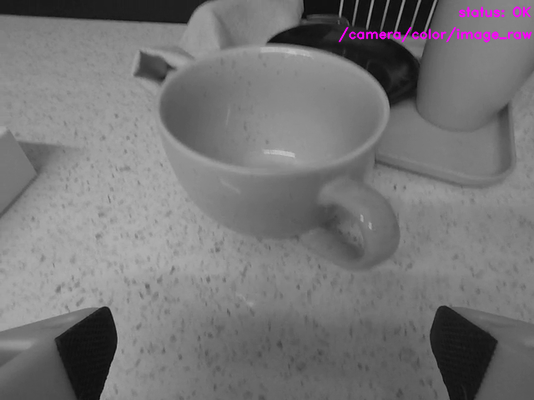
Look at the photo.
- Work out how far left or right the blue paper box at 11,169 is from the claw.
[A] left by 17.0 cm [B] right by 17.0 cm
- [A]
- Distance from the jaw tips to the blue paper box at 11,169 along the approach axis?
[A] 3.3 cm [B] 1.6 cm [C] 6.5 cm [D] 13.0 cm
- [D]
